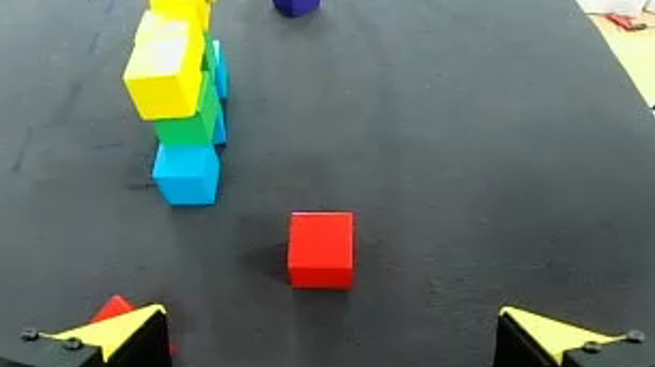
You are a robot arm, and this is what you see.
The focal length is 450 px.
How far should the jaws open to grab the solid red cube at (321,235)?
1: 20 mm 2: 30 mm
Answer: 2
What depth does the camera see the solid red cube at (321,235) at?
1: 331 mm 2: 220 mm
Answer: 2
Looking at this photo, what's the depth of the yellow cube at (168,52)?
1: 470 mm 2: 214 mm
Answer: 2
